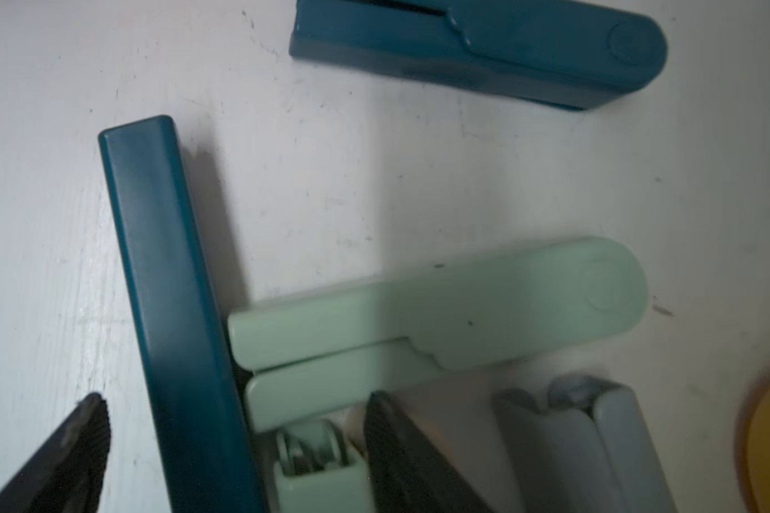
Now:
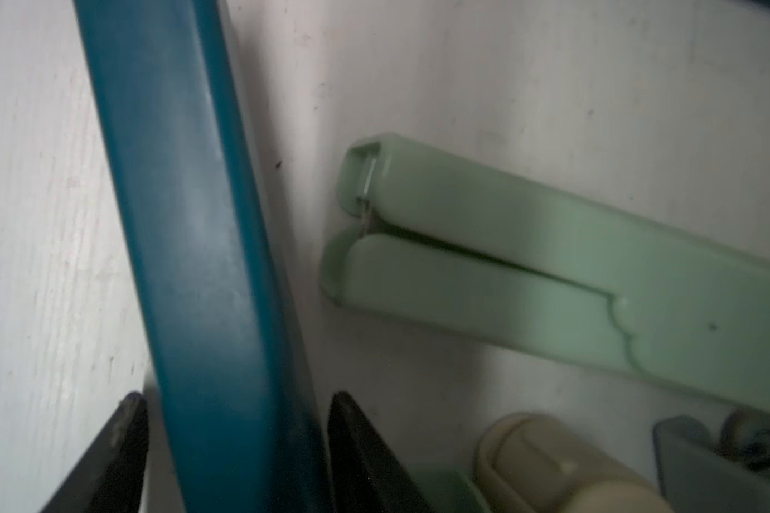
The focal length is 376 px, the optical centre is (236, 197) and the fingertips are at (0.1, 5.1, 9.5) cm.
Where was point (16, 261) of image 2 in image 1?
[27, 316]
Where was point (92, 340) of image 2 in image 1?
[77, 367]
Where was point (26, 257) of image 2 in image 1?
[33, 312]
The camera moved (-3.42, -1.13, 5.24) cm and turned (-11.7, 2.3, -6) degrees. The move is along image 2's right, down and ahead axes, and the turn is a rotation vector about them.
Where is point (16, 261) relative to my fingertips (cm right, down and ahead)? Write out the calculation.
Match in image 1: (27, 316)
Lens distortion: small, but non-square pixels can throw off triangulation
Estimated depth ~ 9.7 cm
Right of the camera = (x - centre x) * depth / focal length = (16 - 236) * 9.7 / 376 = -5.7 cm
Down from the camera = (y - centre y) * depth / focal length = (261 - 197) * 9.7 / 376 = 1.7 cm
Offset = (right, down, depth) - fingertips = (-5.7, 1.7, 9.7) - (0.1, 5.1, 9.5) = (-5.8, -3.4, 0.2) cm
Between the fingers? no
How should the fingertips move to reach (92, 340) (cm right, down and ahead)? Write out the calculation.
Match in image 1: (77, 367)
Lens distortion: small, but non-square pixels can throw off triangulation
Estimated depth ~ 9.8 cm
Right of the camera ~ -3.8 cm
Down from the camera ~ 3.5 cm
Offset = (right, down, depth) - fingertips = (-3.8, 3.5, 9.8) - (0.1, 5.1, 9.5) = (-3.9, -1.6, 0.3) cm
Between the fingers? maybe
